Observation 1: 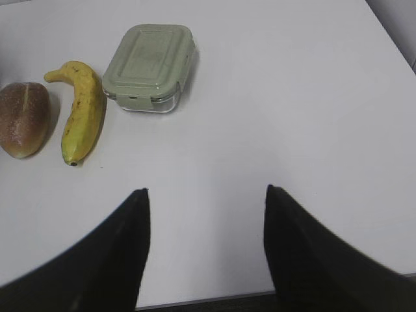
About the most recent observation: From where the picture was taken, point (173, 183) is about 0.386 metres away.
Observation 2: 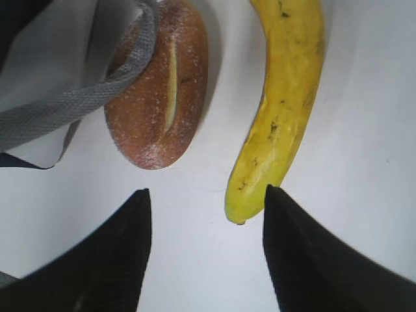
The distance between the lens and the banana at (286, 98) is 0.217 metres.
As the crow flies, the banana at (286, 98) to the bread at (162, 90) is 0.084 metres.
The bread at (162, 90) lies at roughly 0.213 metres from the camera.
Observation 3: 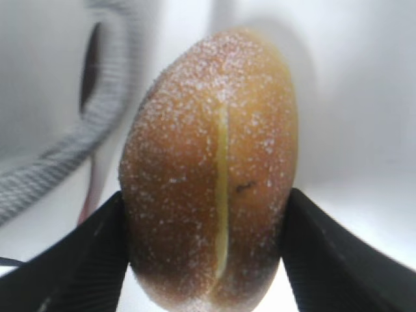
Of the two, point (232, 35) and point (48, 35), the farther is point (48, 35).
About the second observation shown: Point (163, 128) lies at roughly 0.223 metres from the camera.
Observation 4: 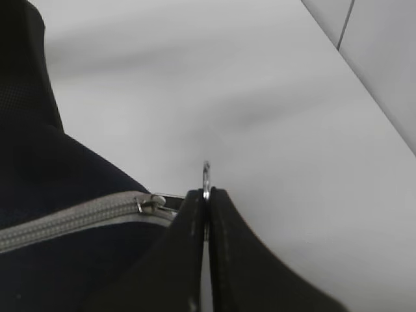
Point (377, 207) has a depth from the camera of 0.309 metres.
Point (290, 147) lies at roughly 0.356 metres from the camera.
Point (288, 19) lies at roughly 0.486 metres from the camera.
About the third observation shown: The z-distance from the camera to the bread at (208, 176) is 0.099 metres.
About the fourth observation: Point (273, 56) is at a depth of 0.444 metres.
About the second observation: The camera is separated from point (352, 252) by 0.078 metres.
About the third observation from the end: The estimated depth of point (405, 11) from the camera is 0.222 metres.
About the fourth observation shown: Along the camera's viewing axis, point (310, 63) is 0.428 metres out.
